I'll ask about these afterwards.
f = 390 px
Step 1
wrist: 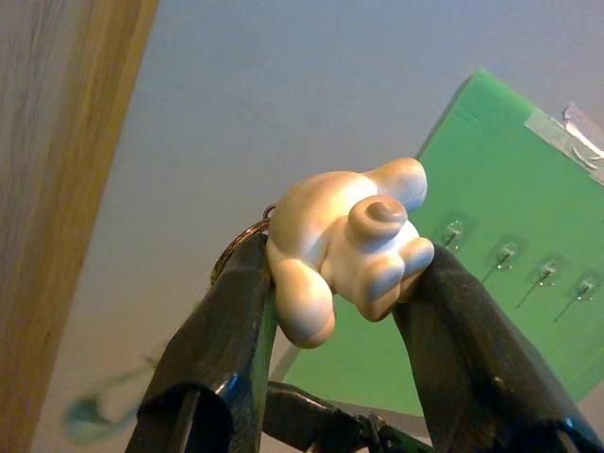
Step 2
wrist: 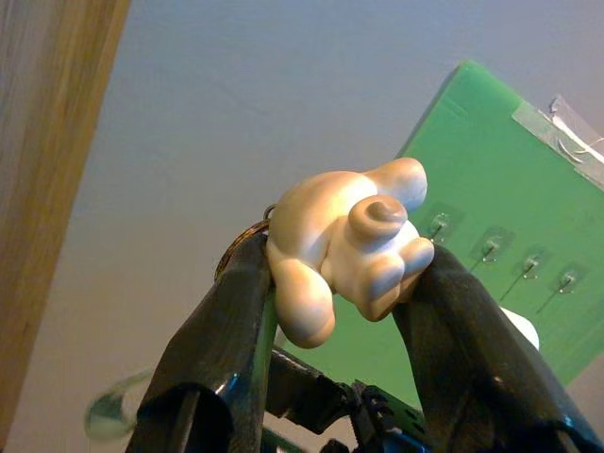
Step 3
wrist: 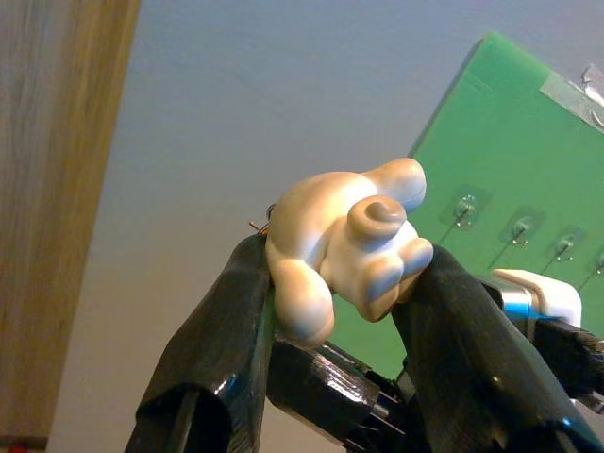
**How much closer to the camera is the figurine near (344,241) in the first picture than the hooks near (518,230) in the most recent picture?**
385 millimetres.

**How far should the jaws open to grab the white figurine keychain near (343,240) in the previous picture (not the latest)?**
34 millimetres.

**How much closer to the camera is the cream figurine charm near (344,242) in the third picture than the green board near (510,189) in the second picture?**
368 millimetres.

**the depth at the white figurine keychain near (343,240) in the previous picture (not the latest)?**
82 millimetres.

